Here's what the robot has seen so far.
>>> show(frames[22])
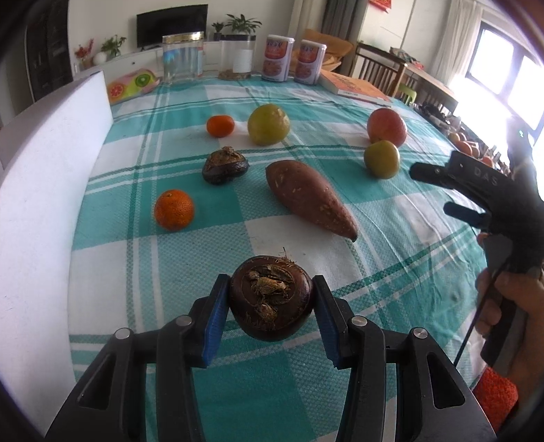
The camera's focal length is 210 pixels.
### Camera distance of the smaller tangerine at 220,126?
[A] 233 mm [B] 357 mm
A

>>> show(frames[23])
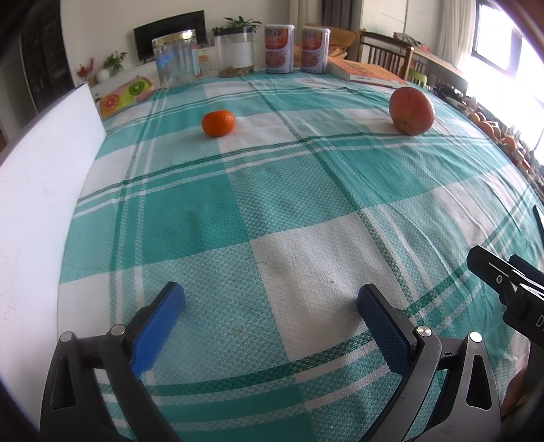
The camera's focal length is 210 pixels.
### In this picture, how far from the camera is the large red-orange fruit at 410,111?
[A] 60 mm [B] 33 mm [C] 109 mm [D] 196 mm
D

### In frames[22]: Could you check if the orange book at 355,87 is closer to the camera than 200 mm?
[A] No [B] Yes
A

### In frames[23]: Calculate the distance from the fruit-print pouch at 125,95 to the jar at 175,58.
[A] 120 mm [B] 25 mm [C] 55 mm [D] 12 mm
A

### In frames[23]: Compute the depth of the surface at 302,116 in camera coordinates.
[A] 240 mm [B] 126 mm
A

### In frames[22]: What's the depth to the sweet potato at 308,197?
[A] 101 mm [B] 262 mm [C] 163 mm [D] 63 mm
C

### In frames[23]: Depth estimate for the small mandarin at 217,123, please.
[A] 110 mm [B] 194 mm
B

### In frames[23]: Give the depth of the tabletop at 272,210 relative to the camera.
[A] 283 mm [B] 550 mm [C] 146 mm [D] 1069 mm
C

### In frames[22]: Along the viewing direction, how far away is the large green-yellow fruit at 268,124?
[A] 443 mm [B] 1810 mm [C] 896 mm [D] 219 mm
D

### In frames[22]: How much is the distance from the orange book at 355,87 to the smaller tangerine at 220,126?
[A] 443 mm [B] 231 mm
A

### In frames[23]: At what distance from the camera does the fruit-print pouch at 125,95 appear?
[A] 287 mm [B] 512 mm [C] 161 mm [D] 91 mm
A

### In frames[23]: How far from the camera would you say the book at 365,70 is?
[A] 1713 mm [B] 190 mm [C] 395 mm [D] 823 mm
C

